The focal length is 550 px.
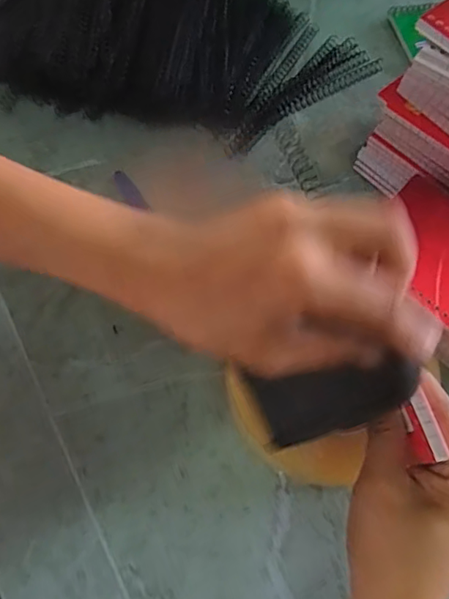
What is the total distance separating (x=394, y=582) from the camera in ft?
0.86

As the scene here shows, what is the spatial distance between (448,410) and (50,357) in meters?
0.26

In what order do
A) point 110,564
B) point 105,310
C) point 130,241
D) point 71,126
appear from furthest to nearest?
1. point 71,126
2. point 105,310
3. point 110,564
4. point 130,241

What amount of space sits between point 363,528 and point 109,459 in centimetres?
17.6

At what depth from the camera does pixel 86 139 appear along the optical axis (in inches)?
18.01

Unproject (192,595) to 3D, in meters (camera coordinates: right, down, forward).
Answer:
(-0.018, 0.169, 0.358)

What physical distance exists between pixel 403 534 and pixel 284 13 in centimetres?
45.4

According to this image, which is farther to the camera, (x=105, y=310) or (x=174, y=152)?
(x=174, y=152)

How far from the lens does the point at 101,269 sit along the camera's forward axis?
253 mm

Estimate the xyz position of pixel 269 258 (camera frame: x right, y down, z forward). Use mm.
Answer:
(17, -17, 208)

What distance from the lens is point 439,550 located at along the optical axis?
25.7cm

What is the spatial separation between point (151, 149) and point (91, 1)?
13.6cm

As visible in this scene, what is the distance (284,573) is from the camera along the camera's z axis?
36.3cm

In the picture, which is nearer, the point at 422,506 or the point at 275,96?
the point at 422,506

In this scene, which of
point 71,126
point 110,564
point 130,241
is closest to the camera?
point 130,241

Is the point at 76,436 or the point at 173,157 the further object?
the point at 173,157

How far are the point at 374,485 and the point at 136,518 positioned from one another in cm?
16.6

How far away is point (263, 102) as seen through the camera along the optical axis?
1.514 feet

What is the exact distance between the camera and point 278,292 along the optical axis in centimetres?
21.1

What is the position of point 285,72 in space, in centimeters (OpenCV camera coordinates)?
(5.6, -21.1, 47.8)

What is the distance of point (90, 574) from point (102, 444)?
7.1 centimetres

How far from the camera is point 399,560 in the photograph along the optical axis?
0.859ft

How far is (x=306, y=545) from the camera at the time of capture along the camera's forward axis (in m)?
0.37
